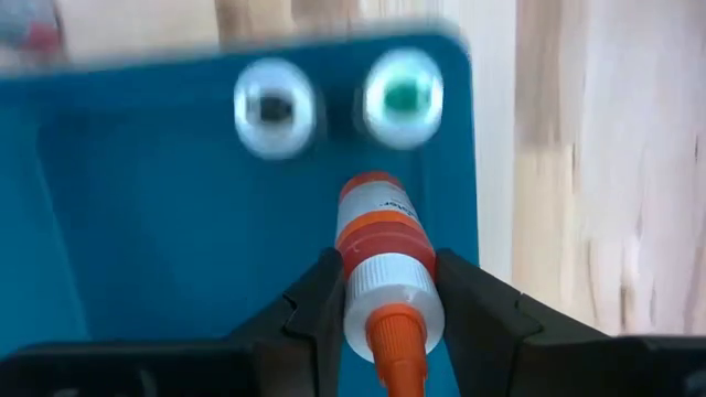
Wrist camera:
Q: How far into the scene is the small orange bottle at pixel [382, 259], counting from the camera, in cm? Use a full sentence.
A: Judging by eye, the small orange bottle at pixel [382, 259] is 9 cm from the camera.
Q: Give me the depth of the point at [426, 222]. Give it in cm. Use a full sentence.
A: The distance from the camera to the point at [426, 222] is 23 cm.
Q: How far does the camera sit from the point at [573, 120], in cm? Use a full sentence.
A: From where the picture was taken, the point at [573, 120] is about 22 cm away.
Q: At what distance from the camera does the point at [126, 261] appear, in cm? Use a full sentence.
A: The range from the camera to the point at [126, 261] is 23 cm.
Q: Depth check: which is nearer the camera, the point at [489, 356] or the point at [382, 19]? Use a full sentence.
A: Of the two, the point at [489, 356] and the point at [382, 19], the one nearest the camera is the point at [489, 356].
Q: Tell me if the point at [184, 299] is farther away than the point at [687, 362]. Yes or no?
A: yes
